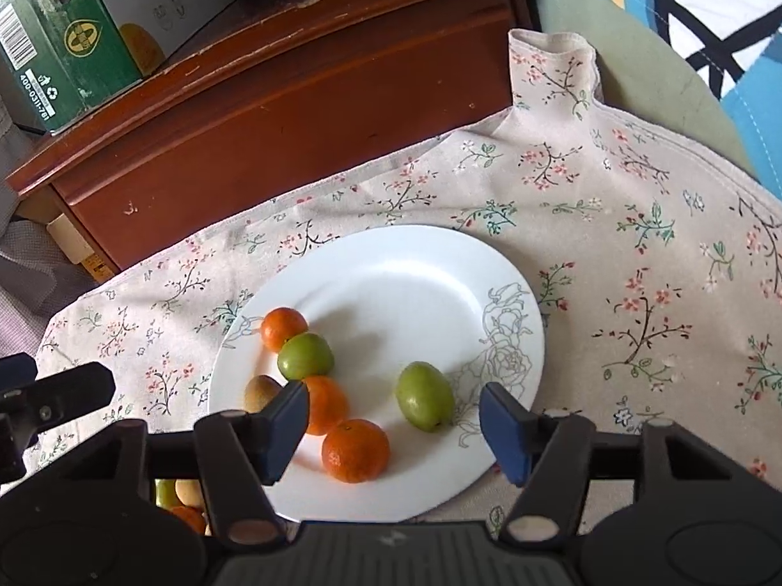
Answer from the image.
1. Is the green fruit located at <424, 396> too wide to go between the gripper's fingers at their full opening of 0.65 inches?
Yes.
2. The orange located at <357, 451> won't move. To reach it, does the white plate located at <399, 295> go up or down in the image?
Down.
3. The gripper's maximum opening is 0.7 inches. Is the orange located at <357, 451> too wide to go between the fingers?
Yes.
